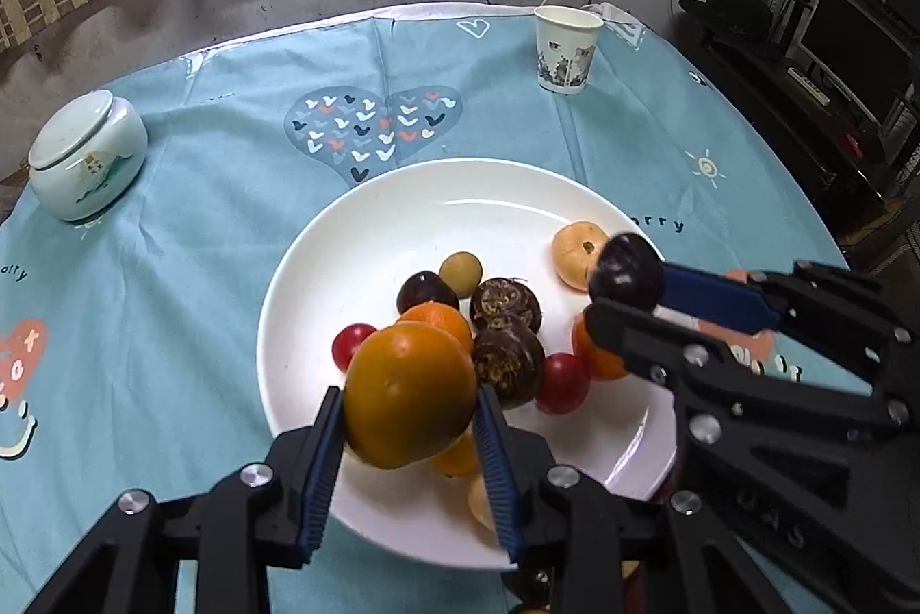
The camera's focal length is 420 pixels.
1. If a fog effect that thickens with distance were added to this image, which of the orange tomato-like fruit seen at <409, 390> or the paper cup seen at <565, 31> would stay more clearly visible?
The orange tomato-like fruit.
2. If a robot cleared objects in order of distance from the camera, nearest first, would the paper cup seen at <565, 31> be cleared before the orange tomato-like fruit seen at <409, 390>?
No.
